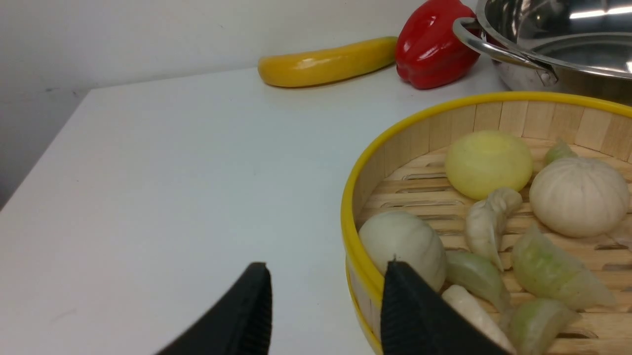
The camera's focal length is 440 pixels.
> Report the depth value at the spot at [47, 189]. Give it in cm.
The spot at [47, 189] sits about 40 centimetres away.
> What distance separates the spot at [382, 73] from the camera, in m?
About 0.50 metres.
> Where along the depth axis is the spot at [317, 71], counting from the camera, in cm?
About 47 centimetres from the camera.
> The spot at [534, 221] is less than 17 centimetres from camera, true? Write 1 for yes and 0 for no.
0
